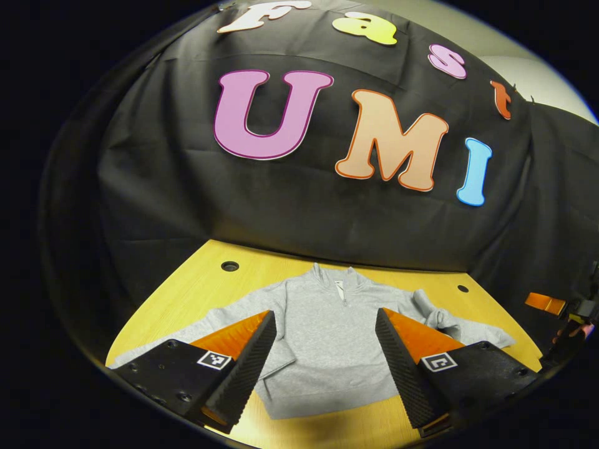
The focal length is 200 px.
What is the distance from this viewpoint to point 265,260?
0.603 m

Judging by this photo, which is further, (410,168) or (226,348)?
(410,168)

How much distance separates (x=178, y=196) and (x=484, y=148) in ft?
3.306

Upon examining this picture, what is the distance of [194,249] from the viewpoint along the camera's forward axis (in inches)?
25.60

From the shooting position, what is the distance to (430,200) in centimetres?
51.5

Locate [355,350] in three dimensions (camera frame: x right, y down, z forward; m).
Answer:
(0.095, 0.273, 0.298)

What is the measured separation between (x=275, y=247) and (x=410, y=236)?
1.470 feet

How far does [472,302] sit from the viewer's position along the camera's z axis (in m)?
0.426

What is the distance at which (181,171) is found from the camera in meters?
0.539

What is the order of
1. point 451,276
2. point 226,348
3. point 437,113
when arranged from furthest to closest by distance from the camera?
point 451,276, point 437,113, point 226,348

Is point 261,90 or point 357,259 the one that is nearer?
point 261,90

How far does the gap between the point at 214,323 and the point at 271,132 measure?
21.21 inches

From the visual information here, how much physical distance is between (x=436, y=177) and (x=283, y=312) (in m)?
0.589

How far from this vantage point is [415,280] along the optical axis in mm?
563

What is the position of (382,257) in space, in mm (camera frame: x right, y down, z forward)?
(275, 128, 620)

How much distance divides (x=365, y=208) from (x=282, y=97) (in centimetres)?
44.4

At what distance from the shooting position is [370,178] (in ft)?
1.753

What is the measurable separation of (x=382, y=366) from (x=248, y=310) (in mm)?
301

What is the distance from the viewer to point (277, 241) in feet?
2.133

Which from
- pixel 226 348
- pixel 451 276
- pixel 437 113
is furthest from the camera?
pixel 451 276

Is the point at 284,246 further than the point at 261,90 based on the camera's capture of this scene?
Yes

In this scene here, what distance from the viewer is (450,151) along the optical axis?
1.429 feet

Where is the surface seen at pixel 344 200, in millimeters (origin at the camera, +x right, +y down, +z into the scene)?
(132, -81, 572)
